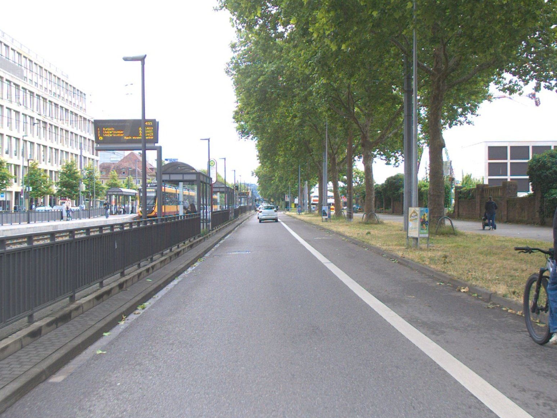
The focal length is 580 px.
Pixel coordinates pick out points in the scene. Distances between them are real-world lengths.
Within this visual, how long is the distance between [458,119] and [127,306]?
37143mm

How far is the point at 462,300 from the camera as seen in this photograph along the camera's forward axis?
925 cm

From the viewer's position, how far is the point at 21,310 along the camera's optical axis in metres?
6.07

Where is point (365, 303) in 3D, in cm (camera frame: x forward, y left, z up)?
(906, -135, -139)

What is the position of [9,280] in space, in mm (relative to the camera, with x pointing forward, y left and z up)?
(5834, 2705, -686)

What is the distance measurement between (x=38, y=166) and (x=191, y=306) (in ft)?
240

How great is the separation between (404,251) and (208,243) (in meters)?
8.66

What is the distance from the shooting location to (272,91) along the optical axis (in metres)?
34.7

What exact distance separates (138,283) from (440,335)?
6111 millimetres

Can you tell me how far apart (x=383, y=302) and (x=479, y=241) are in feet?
39.1

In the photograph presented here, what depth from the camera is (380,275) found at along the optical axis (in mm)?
12467

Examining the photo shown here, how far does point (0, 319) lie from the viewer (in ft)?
18.6

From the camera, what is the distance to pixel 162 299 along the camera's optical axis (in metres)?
9.88

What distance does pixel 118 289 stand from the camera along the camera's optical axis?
9582 mm

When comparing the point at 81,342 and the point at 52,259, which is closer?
the point at 81,342

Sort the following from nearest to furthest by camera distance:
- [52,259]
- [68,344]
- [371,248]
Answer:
[68,344]
[52,259]
[371,248]

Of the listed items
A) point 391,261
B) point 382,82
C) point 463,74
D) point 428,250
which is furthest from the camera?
point 382,82

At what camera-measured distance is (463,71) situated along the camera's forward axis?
26180 millimetres

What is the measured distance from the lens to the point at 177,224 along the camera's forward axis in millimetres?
17385

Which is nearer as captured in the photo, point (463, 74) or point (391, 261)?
point (391, 261)

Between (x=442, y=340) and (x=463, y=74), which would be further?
(x=463, y=74)

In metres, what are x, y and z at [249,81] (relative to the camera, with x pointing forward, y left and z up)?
(34.99, 1.71, 7.29)

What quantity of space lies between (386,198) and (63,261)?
69.6m
